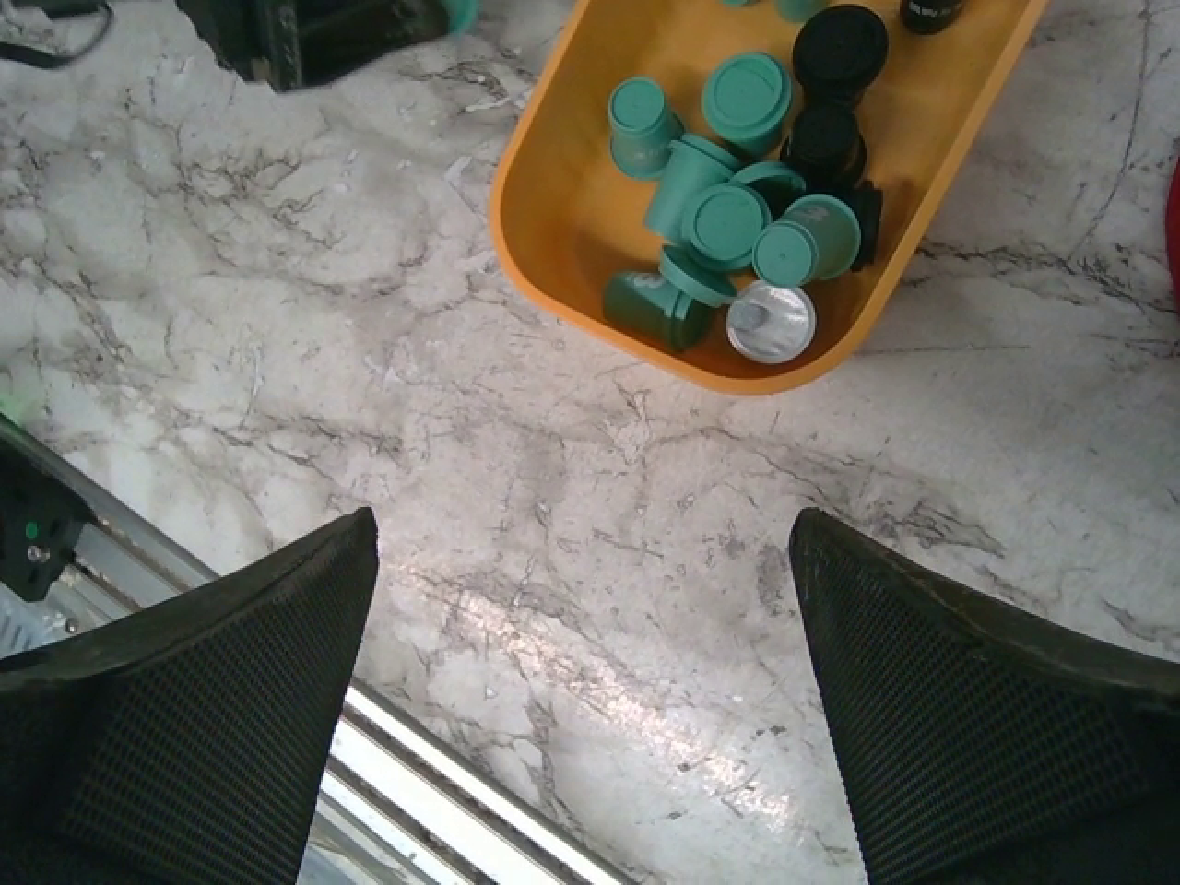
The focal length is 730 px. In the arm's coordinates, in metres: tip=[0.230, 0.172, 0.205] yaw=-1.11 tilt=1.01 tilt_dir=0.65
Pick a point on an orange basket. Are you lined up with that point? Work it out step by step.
Orange basket: pixel (566, 212)
Spot straight below the gripper: (703, 530)
Gap right in the picture ≈ -0.059 m
Gap up in the picture ≈ 0.151 m
Picture right, in the arm's axes = (cos(yaw), sin(yaw)) = (cos(-1.11), sin(-1.11)) = (0.445, -0.896)
Picture up, in the arm's axes = (-sin(yaw), cos(yaw)) = (0.896, 0.445)
Move = gap right · picture right + gap up · picture up = -0.059 · (0.445, -0.896) + 0.151 · (0.896, 0.445) = (0.109, 0.120) m
Goal = tip + move = (0.230, 0.172) + (0.109, 0.120) = (0.339, 0.292) m
Length of the move = √(0.109² + 0.120²) = 0.162 m
Lined up (within 0.02 m)? 0.162 ≥ 0.02, so no
